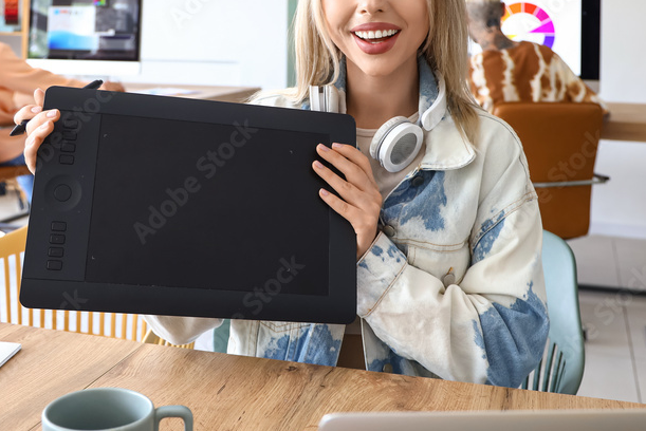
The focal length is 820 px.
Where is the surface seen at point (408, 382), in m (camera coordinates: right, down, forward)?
(0.10, 0.19, 0.96)

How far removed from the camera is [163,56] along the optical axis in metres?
5.15

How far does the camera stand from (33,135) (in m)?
0.85

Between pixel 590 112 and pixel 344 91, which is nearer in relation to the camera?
pixel 344 91

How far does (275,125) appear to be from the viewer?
918 mm

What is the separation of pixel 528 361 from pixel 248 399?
1.31 feet

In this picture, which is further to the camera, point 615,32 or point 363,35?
point 615,32

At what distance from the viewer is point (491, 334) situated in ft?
3.54

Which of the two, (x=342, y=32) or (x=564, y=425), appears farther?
(x=342, y=32)

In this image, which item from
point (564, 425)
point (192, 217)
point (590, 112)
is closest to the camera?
point (564, 425)

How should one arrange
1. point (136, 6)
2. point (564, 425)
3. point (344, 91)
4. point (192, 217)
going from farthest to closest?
point (136, 6) > point (344, 91) > point (192, 217) > point (564, 425)

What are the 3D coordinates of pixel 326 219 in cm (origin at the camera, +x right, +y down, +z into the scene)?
(0, 0, 92)

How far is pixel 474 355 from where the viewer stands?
1.08 meters

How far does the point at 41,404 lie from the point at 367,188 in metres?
0.42

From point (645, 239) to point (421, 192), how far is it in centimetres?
375

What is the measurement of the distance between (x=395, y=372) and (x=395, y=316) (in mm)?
162

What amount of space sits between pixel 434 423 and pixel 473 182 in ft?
2.19

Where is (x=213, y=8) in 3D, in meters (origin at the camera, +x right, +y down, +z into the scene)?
(-0.68, -1.28, 5.02)

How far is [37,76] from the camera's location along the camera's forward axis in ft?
11.5

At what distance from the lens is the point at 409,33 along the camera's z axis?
46.5 inches

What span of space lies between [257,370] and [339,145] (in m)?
0.29

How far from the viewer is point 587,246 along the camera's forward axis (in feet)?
14.3

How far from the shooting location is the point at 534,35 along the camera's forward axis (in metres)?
4.32
